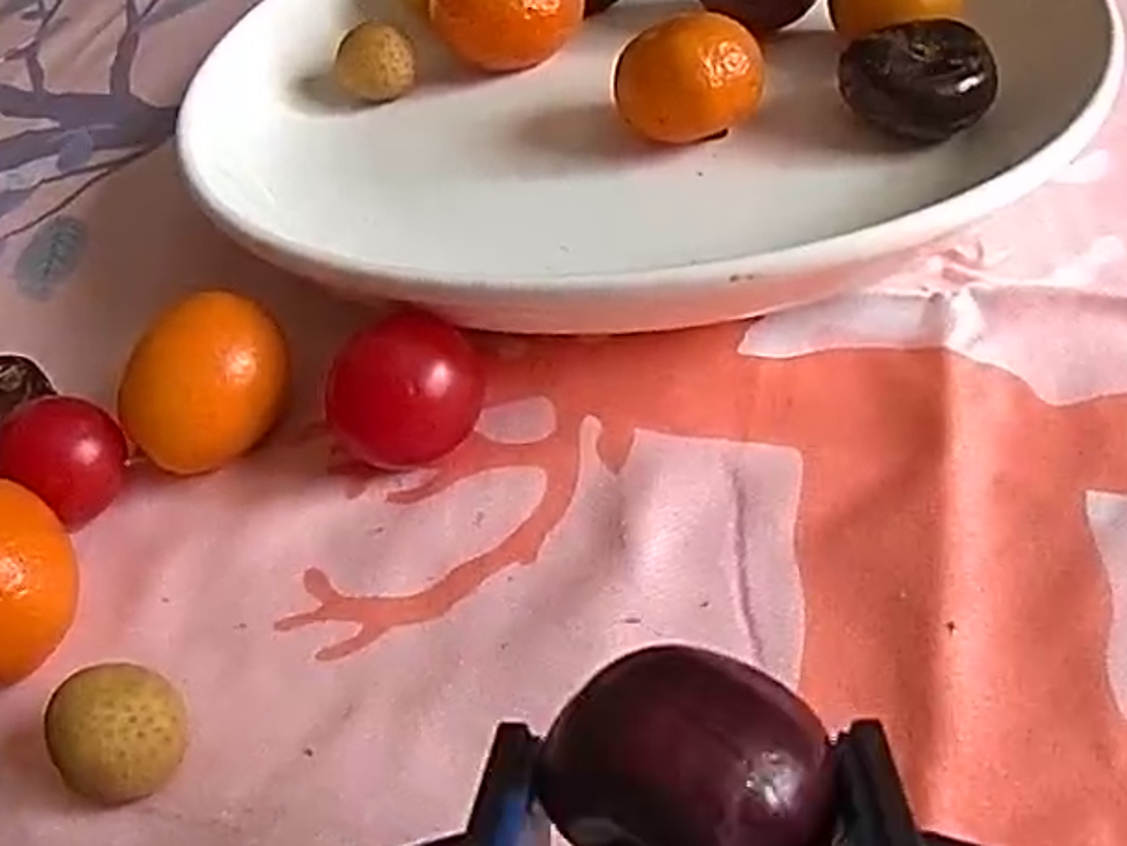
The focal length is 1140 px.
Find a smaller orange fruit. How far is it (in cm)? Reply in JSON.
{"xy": [688, 75], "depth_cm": 26.3}
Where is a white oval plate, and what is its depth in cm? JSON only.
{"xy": [471, 199], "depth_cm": 27.9}
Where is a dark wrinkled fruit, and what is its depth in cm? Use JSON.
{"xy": [914, 82], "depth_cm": 26.3}
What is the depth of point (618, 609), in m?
0.199
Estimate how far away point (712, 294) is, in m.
0.208
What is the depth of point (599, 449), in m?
0.226
